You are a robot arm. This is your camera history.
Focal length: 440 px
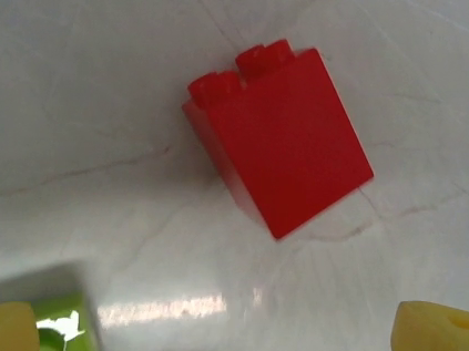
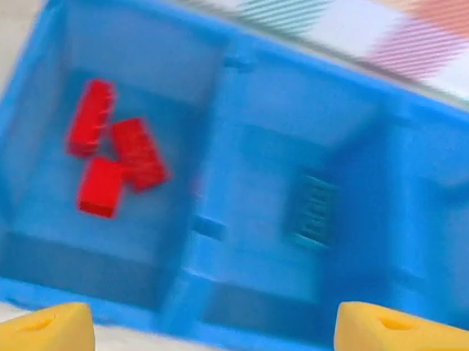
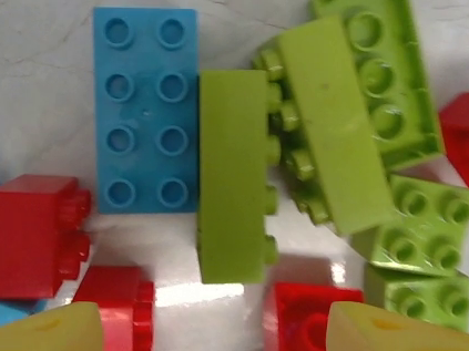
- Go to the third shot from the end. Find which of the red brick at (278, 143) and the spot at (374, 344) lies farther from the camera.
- the spot at (374, 344)
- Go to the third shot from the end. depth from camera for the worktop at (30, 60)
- 11.4 cm
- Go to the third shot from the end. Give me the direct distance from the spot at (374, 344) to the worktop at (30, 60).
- 15.4 cm
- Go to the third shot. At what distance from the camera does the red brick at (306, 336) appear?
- 14.6 cm
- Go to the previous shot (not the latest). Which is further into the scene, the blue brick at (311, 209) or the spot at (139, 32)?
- the blue brick at (311, 209)
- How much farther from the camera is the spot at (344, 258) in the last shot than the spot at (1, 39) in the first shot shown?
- 5.9 cm
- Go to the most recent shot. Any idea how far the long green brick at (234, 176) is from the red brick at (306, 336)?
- 6.1 cm
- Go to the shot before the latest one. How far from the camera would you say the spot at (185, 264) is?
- 27.2 cm
